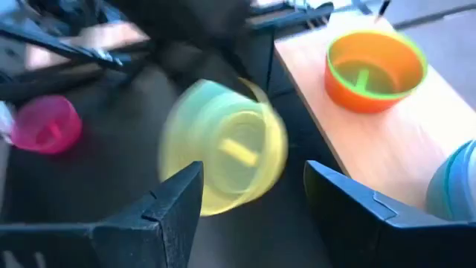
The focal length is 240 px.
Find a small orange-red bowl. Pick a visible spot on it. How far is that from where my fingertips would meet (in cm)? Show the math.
Where the fingertips would meet: at (261, 176), depth: about 10.9 cm
Small orange-red bowl: at (375, 62), depth: about 34.3 cm
Ahead = object depth - fingertip depth = 34.3 - 10.9 = 23.4 cm
Right of the fingertips: about 18.6 cm
Down from the fingertips: about -12.2 cm
Straight-line distance = sqrt(ahead^2 + right^2 + down^2) = sqrt(23.4^2 + 18.6^2 + (-12.2)^2) = 32.3 cm
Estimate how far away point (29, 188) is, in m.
0.455
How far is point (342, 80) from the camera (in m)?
0.294
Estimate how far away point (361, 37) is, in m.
0.329
